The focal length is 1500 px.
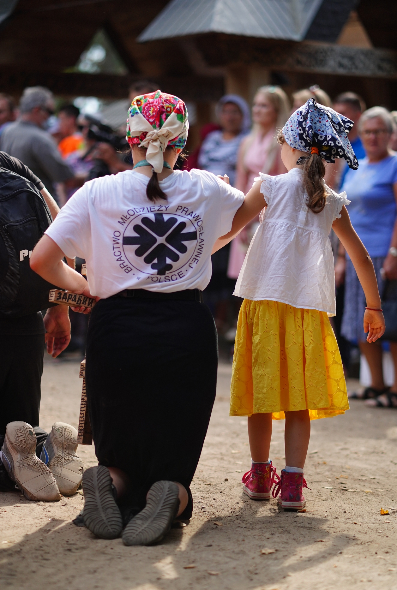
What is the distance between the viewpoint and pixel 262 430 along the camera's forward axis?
658 centimetres

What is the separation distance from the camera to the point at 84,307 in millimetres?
6016

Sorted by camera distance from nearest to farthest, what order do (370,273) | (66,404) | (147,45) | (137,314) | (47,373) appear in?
(137,314), (370,273), (66,404), (47,373), (147,45)

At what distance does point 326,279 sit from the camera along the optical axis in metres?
6.40

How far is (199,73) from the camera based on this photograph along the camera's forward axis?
2088 centimetres

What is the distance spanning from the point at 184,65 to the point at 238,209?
15.6 m

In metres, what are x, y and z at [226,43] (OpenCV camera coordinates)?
(0.28, -2.48, 14.73)

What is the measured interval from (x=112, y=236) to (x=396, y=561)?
1.55m

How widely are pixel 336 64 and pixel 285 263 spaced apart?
10.2 metres

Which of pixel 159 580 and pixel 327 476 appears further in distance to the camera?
pixel 327 476

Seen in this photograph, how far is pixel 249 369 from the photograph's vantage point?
258 inches

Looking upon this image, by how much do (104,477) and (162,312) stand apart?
66cm

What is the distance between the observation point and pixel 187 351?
18.4 feet

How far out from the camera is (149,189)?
547 cm

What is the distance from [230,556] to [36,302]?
1799 millimetres

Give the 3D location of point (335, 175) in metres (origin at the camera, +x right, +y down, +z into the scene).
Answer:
(1.12, -0.98, 12.26)

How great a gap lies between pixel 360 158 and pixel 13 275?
21.9 ft

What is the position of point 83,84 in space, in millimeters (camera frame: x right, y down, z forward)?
(-1524, -2794, 19862)

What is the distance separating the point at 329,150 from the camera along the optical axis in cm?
634

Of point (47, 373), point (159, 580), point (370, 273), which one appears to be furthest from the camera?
point (47, 373)

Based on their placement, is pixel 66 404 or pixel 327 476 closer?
pixel 327 476

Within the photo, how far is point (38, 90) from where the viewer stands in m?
13.6
